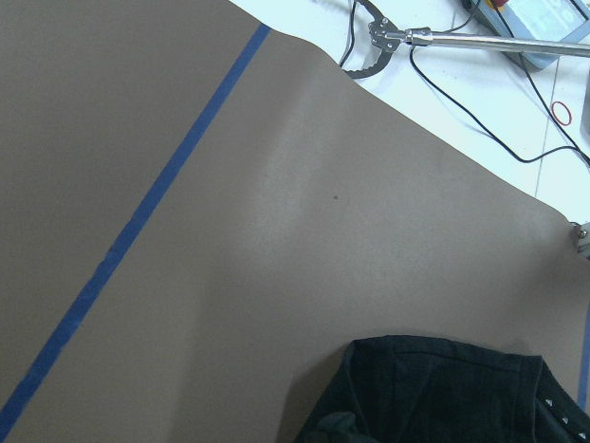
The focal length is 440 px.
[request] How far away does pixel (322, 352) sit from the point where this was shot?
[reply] about 0.315 meters
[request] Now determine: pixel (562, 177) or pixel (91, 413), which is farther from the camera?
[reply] pixel (562, 177)
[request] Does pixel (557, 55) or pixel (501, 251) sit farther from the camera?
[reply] pixel (557, 55)
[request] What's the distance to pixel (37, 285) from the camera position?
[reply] about 0.265 meters
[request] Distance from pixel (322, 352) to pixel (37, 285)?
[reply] about 0.190 meters
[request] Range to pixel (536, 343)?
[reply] about 0.387 meters
